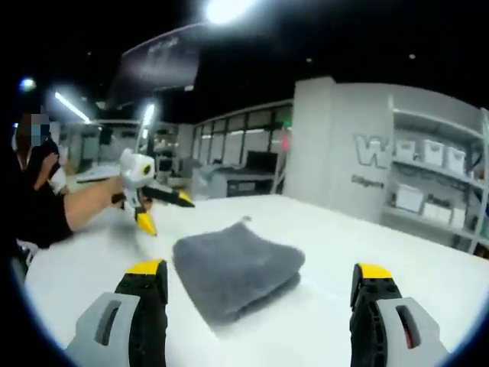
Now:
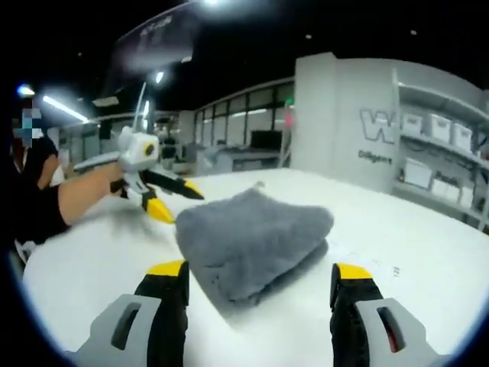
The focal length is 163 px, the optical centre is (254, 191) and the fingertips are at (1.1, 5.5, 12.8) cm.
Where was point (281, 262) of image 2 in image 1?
[257, 290]
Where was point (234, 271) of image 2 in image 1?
[219, 293]
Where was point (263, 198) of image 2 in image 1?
[249, 233]
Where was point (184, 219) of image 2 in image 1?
[180, 246]
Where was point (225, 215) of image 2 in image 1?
[215, 247]
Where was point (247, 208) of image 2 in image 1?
[234, 241]
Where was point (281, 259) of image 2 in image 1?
[257, 288]
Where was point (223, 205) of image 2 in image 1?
[213, 237]
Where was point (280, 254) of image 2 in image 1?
[256, 284]
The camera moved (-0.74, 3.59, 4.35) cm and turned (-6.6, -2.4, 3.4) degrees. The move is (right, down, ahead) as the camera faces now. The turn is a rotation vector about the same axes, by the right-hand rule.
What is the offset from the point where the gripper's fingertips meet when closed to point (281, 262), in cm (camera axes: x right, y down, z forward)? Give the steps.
Same point in image 1: (257, 290)
Lens distortion: significant, but it mostly cancels in the depth
With the camera's turn undone = (257, 290) rotated by (6.6, 2.4, -3.4) degrees = (268, 266)
Disparity in x = 268 - 281 = -13 px
Pixels from centre = 268 - 254 = 14 px
Depth = (focal length * move right - pixels from centre * move ahead) / disparity = (163 * (-0.74) - 14 * 4.35) / (-13) = (-120.62 - 60.9) / (-13) = -181.52 / (-13) = 14.0 cm
Right of the camera ≈ 2.5 cm
Down from the camera ≈ 6.6 cm
From the fingertips = (right, down, depth) - fingertips = (2.5, 6.6, 14.0) - (1.1, 5.5, 12.8) = (1.4, 1.1, 1.2) cm
Would closing now pinch that exact spot? maybe
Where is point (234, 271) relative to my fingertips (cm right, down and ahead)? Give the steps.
Same point in image 1: (219, 293)
Lens distortion: too large to triangulate
Depth by eye ≈ 13.7 cm
Right of the camera ≈ -1.9 cm
Down from the camera ≈ 7.4 cm
From the fingertips = (right, down, depth) - fingertips = (-1.9, 7.4, 13.7) - (1.1, 5.5, 12.8) = (-3.0, 1.9, 0.9) cm
Would closing now pinch that exact spot? no
